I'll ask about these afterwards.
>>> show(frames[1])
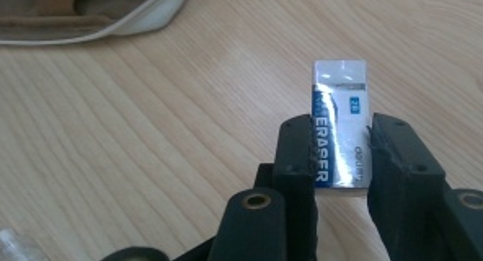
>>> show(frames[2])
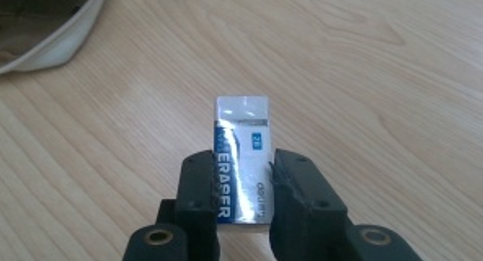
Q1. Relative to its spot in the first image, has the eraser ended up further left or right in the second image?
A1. left

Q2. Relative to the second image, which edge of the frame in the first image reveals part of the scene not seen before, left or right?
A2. left

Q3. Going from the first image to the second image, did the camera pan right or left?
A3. right

